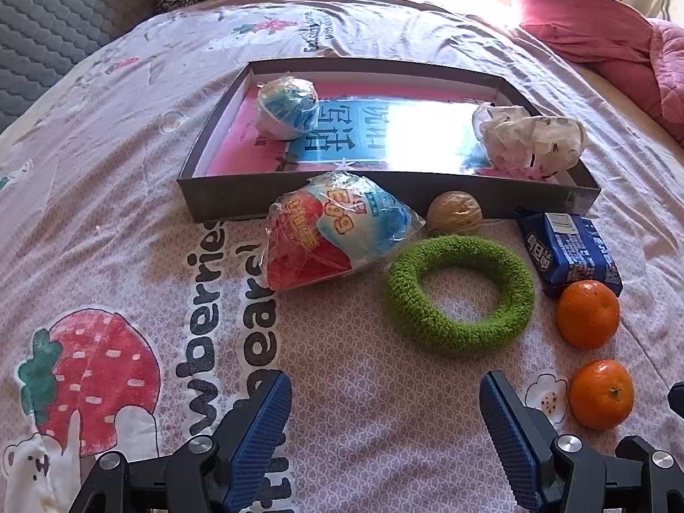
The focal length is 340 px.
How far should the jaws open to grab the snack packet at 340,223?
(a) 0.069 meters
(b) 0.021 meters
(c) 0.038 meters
(a)
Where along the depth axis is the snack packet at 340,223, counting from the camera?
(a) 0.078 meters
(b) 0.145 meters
(b)
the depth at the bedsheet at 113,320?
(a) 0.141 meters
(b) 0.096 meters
(a)
